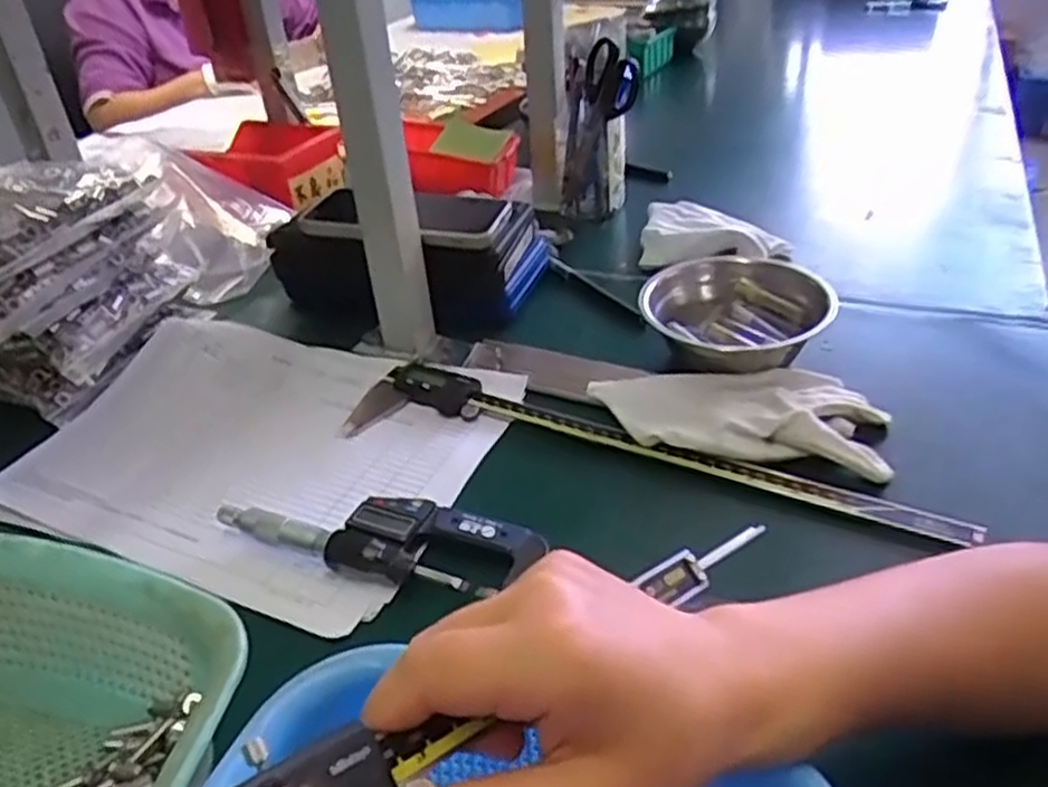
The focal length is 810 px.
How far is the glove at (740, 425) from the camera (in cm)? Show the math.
Edges: (586, 386), (854, 431)
True span ≈ 17.5 cm
Span in pixels = √((854 - 586)² + (431 - 386)²) = 272 px
Distance = focal length × true span / span in pixels = 810 × 17.5 / 272 = 52.1 cm
